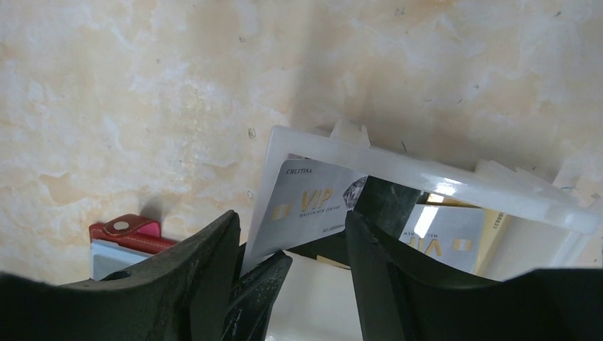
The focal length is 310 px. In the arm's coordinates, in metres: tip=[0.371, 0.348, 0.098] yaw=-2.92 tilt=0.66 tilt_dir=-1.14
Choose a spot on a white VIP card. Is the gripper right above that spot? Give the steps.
White VIP card: pixel (317, 190)
Going straight down, the gripper lands at: (295, 211)
Error right in the image ≈ 0.010 m
Error up in the image ≈ 0.008 m
Image right, in the arm's axes = (cos(yaw), sin(yaw)) = (cos(-2.92), sin(-2.92)) = (-0.976, -0.220)
Image up, in the arm's axes = (-sin(yaw), cos(yaw)) = (0.220, -0.976)
Move = error right · image right + error up · image up = 0.010 · (-0.976, -0.220) + 0.008 · (0.220, -0.976) = (-0.008, -0.010) m
Goal = tip + move = (0.371, 0.348) + (-0.008, -0.010) = (0.363, 0.338) m
Length of the move = √((-0.008)² + (-0.010)²) = 0.013 m
Lined up (within 0.02 m)? 0.013 < 0.02, so yes
